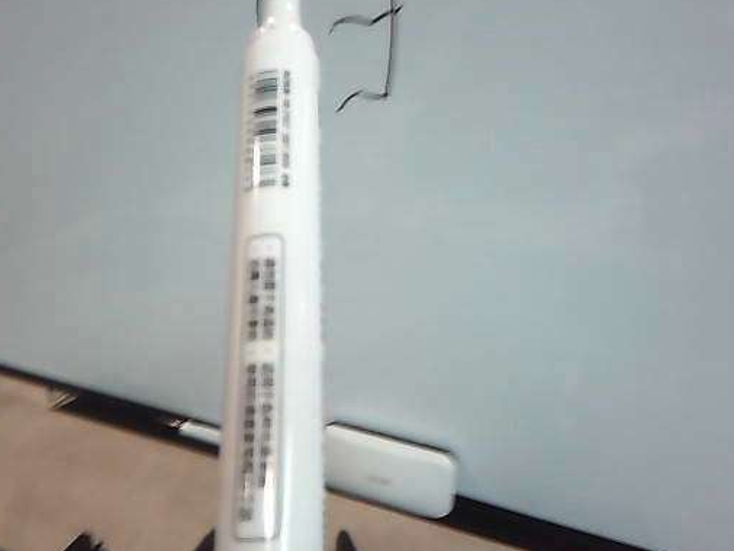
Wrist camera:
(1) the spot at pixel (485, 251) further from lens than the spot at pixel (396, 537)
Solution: no
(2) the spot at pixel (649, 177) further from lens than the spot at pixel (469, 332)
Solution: no
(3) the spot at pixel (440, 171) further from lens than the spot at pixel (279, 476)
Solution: yes
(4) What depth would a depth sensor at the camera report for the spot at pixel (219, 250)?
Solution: The depth is 59.3 centimeters.
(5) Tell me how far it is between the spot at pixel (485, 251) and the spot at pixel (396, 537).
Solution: I'd say 112.1 centimeters.
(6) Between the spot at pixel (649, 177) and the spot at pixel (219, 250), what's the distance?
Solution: I get 35.4 centimeters.
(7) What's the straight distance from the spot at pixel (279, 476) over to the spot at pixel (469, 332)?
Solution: I'd say 46.0 centimeters.
